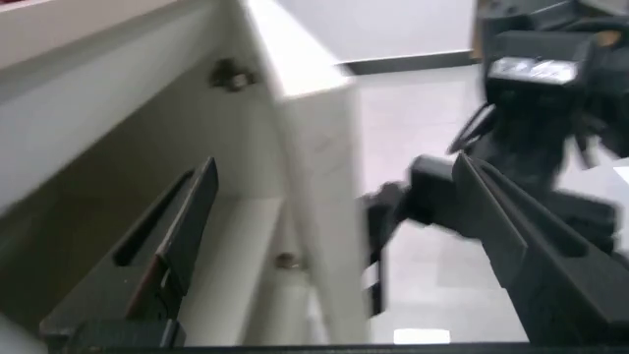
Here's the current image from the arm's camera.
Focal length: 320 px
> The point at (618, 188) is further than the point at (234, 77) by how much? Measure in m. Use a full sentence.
The point at (618, 188) is farther from the camera than the point at (234, 77) by 0.523 m.
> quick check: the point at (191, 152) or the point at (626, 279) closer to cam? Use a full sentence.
Measured from the camera, the closer of the point at (191, 152) and the point at (626, 279) is the point at (626, 279).
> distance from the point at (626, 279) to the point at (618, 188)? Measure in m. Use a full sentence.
A string stretched from the point at (626, 279) to the point at (618, 188) would measure 1.249 m.
